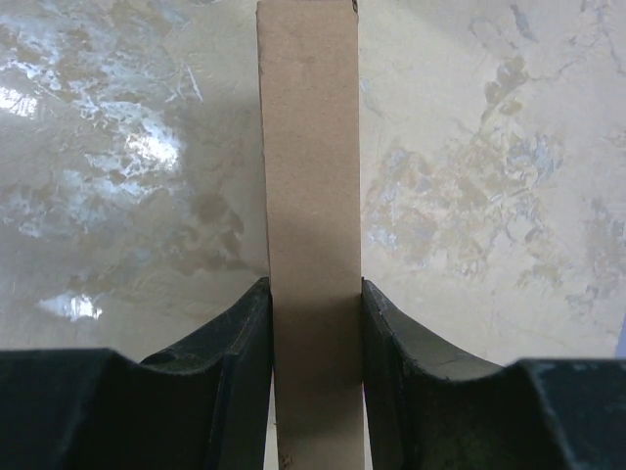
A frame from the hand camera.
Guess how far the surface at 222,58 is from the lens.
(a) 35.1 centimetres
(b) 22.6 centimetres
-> b
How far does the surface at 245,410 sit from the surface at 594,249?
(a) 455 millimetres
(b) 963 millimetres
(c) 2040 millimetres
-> a
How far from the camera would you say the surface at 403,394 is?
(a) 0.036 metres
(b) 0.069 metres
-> b
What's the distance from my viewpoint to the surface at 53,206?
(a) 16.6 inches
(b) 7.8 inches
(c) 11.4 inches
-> b
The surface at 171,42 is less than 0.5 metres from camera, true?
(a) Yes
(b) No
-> a
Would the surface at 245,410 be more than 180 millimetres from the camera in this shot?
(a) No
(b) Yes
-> a
